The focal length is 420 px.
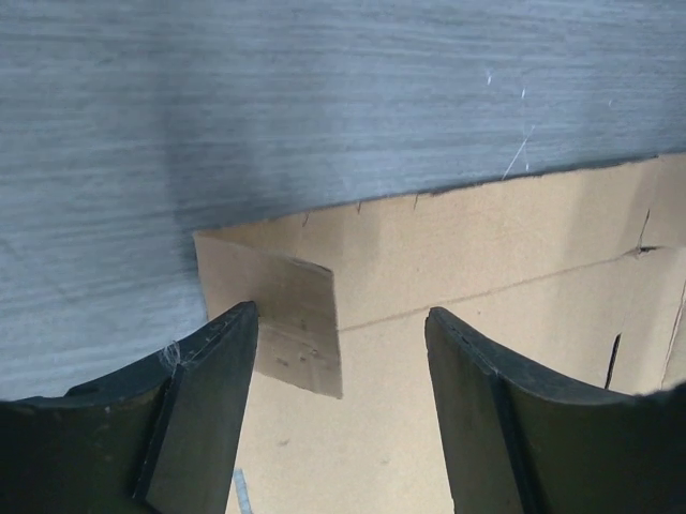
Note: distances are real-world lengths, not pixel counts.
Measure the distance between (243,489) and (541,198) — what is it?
20.9 cm

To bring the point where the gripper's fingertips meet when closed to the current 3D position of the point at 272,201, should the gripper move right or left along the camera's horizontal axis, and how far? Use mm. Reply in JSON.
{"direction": "left", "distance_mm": 25}

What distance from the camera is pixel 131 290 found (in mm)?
153

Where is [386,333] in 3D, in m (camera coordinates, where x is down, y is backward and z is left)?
(0.037, -0.205, -0.021)

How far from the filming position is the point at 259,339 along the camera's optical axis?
15.9 centimetres

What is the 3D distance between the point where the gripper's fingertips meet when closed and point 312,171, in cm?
5.4

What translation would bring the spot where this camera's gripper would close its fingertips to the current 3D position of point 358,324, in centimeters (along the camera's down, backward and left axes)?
(1.4, -4.8, -0.9)

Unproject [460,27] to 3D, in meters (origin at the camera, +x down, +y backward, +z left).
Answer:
(-0.093, -0.166, -0.047)

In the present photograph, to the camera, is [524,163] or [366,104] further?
[524,163]

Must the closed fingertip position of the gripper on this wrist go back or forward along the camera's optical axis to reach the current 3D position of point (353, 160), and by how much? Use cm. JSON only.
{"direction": "forward", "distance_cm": 1.9}

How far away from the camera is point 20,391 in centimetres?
15.1

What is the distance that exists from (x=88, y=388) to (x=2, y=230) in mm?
92

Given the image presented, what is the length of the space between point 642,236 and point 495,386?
23.7cm

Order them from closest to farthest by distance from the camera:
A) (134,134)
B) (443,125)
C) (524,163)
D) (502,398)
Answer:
(502,398) → (134,134) → (443,125) → (524,163)

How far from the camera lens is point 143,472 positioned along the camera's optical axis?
0.067 metres

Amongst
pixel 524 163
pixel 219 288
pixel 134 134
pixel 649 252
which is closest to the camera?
pixel 134 134

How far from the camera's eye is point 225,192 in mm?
154

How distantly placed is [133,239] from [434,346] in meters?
0.110

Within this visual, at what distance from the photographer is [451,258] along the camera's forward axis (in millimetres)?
204

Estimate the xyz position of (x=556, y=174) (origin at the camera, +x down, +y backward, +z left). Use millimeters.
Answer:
(-43, -212, -108)

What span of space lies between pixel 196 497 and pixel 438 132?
0.156 m

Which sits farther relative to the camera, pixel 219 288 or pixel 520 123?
pixel 520 123

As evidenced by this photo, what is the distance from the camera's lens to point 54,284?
0.143 meters

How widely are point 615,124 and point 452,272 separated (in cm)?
11.6

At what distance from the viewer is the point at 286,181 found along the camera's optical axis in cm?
16.1

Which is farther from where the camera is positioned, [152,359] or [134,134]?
[134,134]

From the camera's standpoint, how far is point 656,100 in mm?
221
